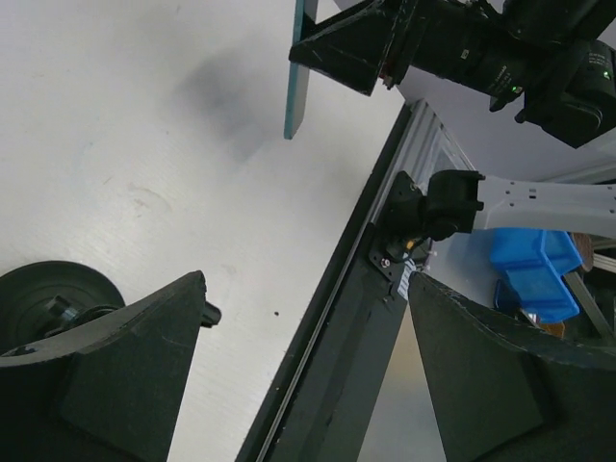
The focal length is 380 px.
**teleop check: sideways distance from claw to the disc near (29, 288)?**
8.6 inches to the left

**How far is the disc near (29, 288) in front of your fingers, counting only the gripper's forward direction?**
2.9 inches

